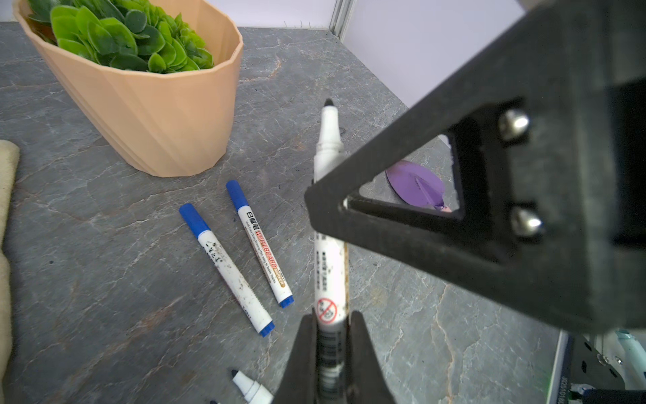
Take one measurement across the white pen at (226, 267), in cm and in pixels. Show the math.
True span: about 13.6 cm
Opposite edges: (186, 204), (269, 332)
Apparent span = sqrt((269 - 186)^2 + (332 - 204)^2) = 153 px
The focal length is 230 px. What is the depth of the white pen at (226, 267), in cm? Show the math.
Depth = focal length * true span / apparent span = 230 * 13.6 / 153 = 20.4 cm
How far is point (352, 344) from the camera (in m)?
0.072
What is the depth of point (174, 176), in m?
0.236
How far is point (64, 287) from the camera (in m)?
0.170
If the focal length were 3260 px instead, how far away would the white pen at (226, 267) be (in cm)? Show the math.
Depth = focal length * true span / apparent span = 3260 * 13.6 / 153 = 289.8 cm
